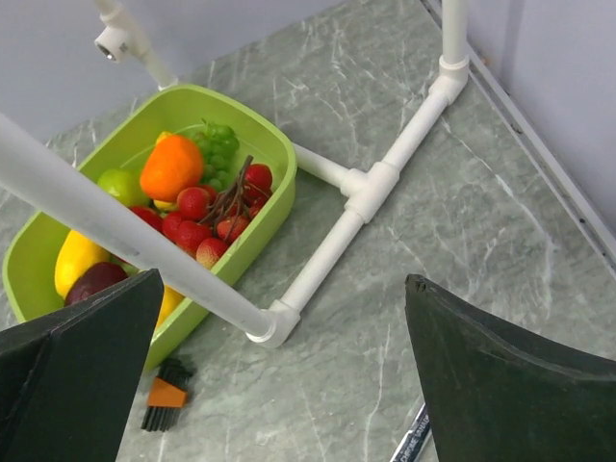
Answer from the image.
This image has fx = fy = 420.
[request] At what distance from the camera does pixel (530, 341) appear? Tell me briefly.
[reply] Pixel (530, 341) has a depth from the camera of 8.8 cm.
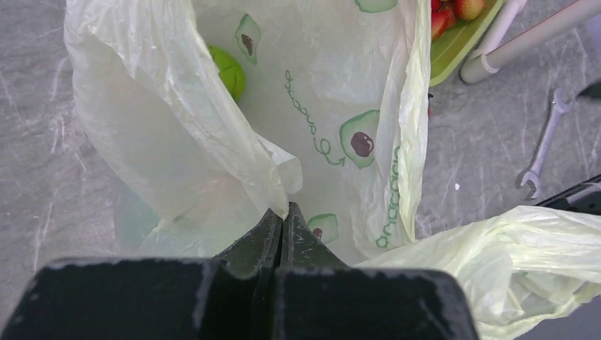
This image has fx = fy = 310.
[request] At what distance from the camera does pixel (48, 127) appear? Tell me briefly.
[reply] Pixel (48, 127) has a depth from the camera of 30.2 cm.
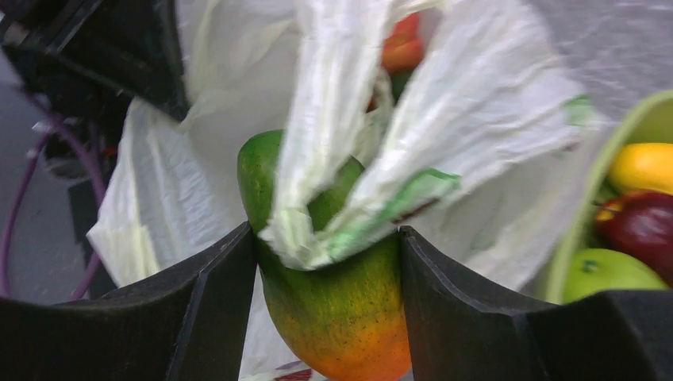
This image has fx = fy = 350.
[request] At what distance from the camera does pixel (641, 26) appear? Tell me briefly.
[reply] Pixel (641, 26) has a depth from the camera of 41.4 cm.
